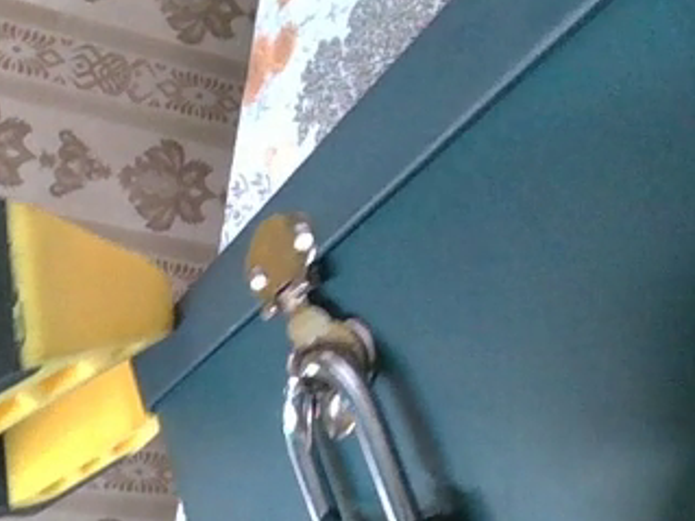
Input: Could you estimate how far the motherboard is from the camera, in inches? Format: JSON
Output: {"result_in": null}
Input: What's the distance to pixel (301, 467) from the camera position, in inches? Format: JSON
Output: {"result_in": 5.3}
